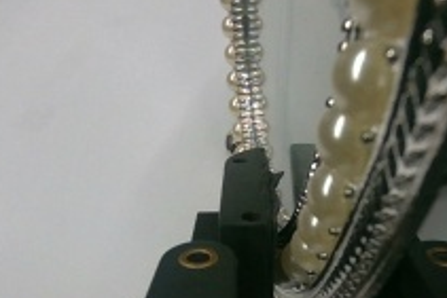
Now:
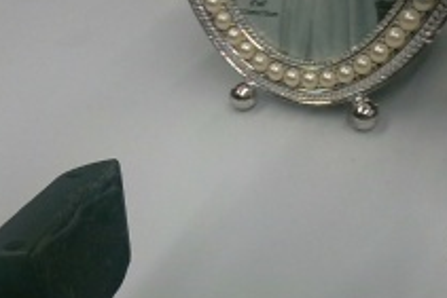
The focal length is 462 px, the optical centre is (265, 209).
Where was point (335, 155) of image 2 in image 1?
hidden
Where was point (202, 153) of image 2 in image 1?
hidden
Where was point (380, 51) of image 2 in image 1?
moved
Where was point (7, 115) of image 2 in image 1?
out of view
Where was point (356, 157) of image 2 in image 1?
out of view
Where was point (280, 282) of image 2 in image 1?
out of view
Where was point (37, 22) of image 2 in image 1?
out of view
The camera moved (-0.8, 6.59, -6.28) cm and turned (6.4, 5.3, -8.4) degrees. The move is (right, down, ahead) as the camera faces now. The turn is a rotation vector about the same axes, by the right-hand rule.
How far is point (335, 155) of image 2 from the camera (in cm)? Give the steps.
Match in image 1: hidden, so can't triangulate
Depth by eye ≈ 19.0 cm
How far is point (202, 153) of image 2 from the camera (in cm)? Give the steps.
Match in image 1: hidden, so can't triangulate
Depth by eye ≈ 20.1 cm
